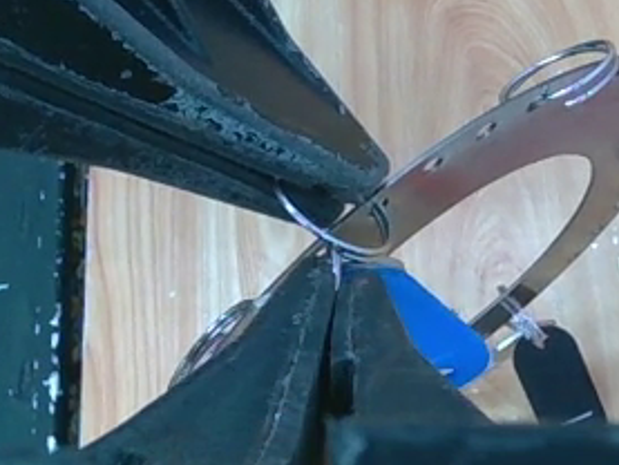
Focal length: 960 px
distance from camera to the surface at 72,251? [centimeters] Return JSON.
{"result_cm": 41.0}
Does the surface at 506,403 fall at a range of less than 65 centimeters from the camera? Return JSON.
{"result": true}
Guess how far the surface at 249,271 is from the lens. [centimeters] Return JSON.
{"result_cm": 37.9}
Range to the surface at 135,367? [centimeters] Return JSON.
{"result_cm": 38.2}
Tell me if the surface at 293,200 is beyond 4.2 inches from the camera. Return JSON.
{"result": true}
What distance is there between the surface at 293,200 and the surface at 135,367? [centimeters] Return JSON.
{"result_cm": 25.2}
